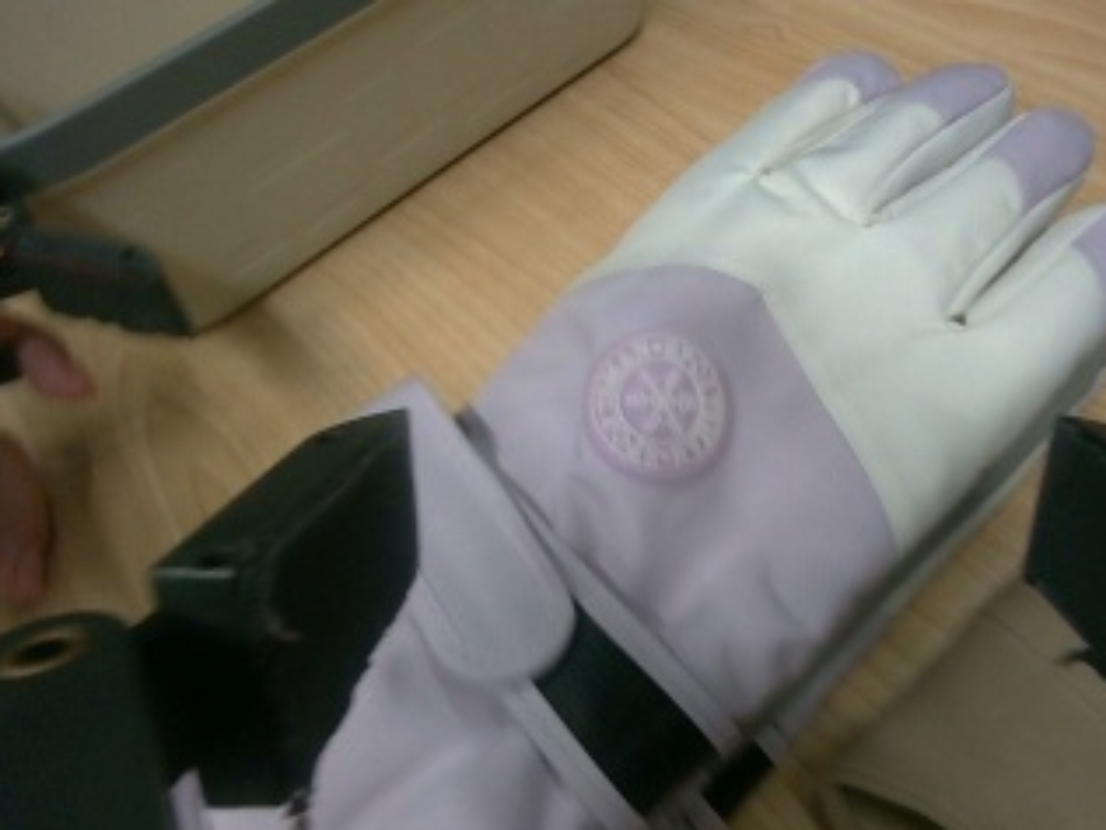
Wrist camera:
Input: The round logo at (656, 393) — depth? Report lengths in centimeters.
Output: 14 centimeters
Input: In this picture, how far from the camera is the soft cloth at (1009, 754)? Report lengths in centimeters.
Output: 17 centimeters
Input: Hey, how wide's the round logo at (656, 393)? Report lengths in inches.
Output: 1 inch
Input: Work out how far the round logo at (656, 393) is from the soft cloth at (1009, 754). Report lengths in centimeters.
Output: 11 centimeters
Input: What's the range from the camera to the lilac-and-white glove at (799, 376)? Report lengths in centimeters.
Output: 15 centimeters
